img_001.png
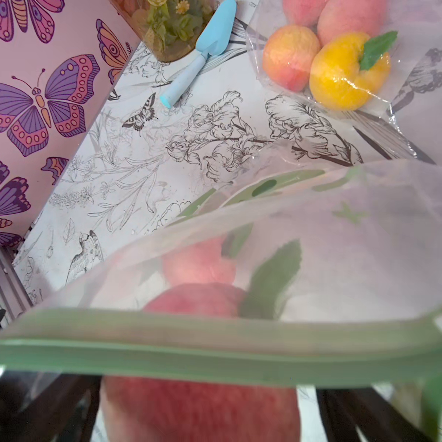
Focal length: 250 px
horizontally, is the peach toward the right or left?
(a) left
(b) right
(b) right
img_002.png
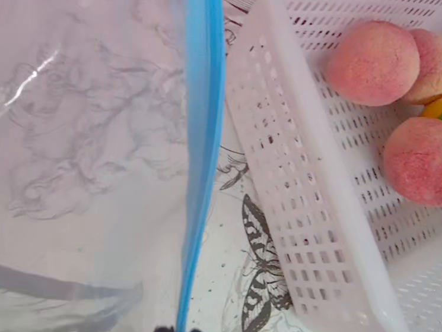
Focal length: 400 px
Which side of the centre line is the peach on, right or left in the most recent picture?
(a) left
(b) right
(b) right
